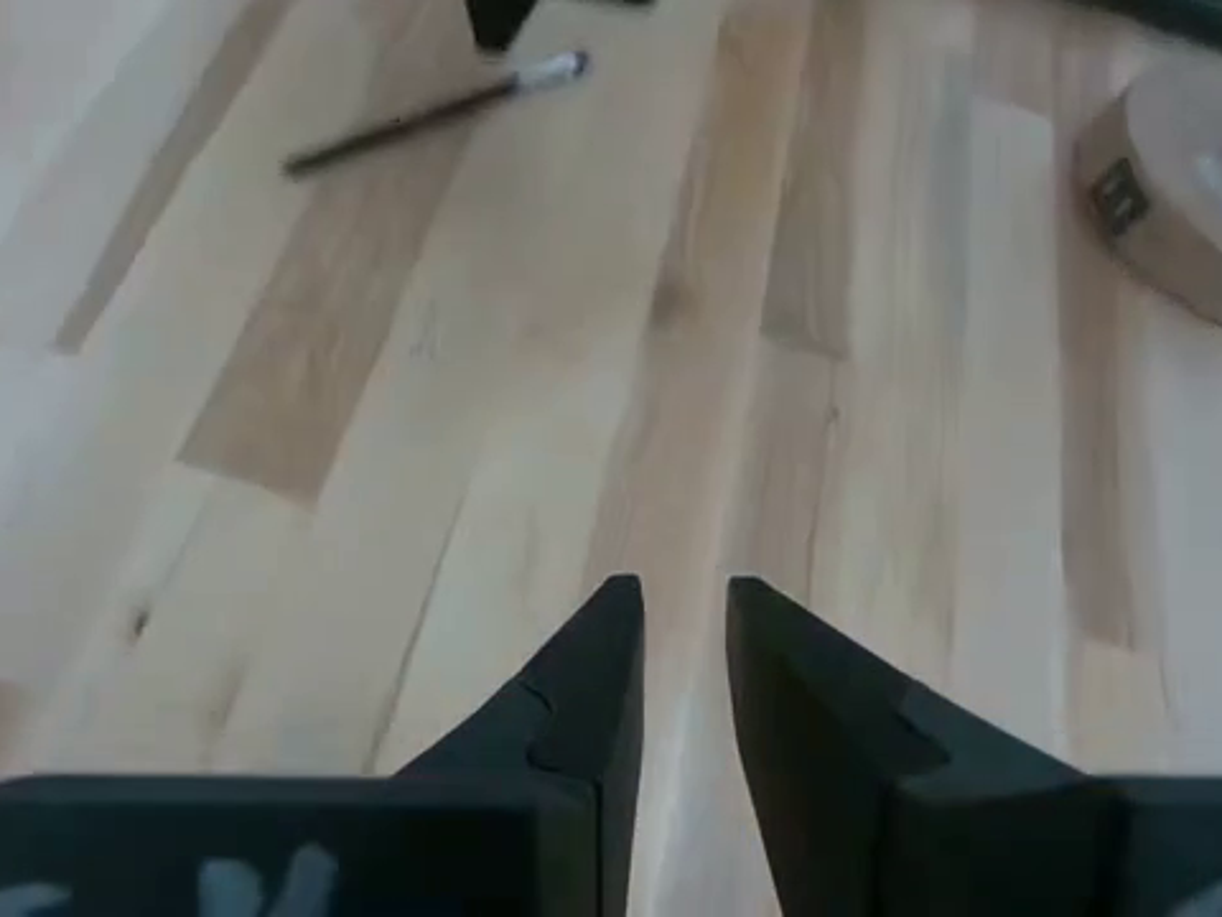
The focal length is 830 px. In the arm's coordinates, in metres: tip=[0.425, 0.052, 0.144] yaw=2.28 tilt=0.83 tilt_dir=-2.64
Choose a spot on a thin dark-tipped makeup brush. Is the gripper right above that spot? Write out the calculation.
Thin dark-tipped makeup brush: pixel (561, 67)
Spot straight below the gripper: (530, 746)
Offset right in the image ≈ 0.002 m
Offset up in the image ≈ 0.282 m
Image right, in the arm's axes = (cos(yaw), sin(yaw)) = (cos(2.28), sin(2.28)) = (-0.651, 0.759)
Image up, in the arm's axes = (-sin(yaw), cos(yaw)) = (-0.759, -0.651)
Move = offset right * image right + offset up * image up = 0.002 * (-0.651, 0.759) + 0.282 * (-0.759, -0.651) = (-0.215, -0.182) m
Goal = tip + move = (0.425, 0.052) + (-0.215, -0.182) = (0.210, -0.130) m
Length of the move = sqrt((-0.215)^2 + (-0.182)^2) = 0.282 m
Lined up (within 0.02 m)? 0.282 >= 0.02, so no
